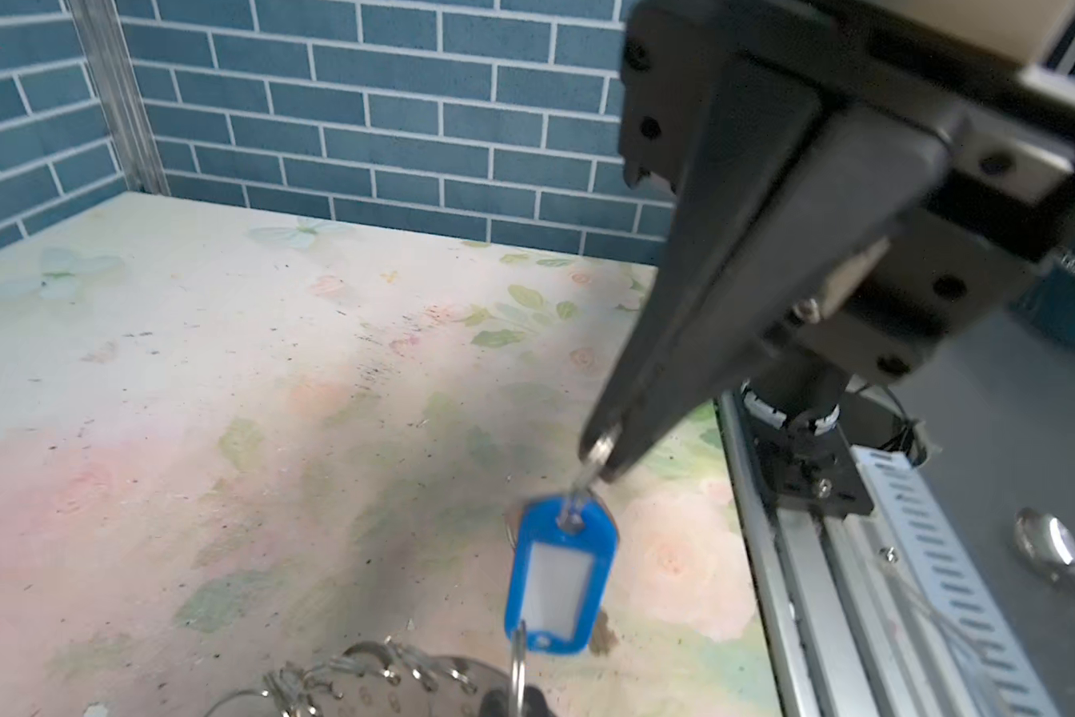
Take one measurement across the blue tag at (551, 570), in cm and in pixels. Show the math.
Actual span: about 2.2 cm
Endpoints: (514, 565), (607, 580)
Apparent span = sqrt((607 - 514)^2 + (580 - 565)^2) = 94 px
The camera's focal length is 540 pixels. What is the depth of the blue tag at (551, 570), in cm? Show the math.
Distance from the camera = focal length * actual span / apparent span = 540 * 2.2 / 94 = 12.6 cm
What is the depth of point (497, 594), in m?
0.296
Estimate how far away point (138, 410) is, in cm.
38.7
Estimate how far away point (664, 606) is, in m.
0.299
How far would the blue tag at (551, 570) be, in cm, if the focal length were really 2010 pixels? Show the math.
Distance from the camera = focal length * actual span / apparent span = 2010 * 2.2 / 94 = 47.0 cm
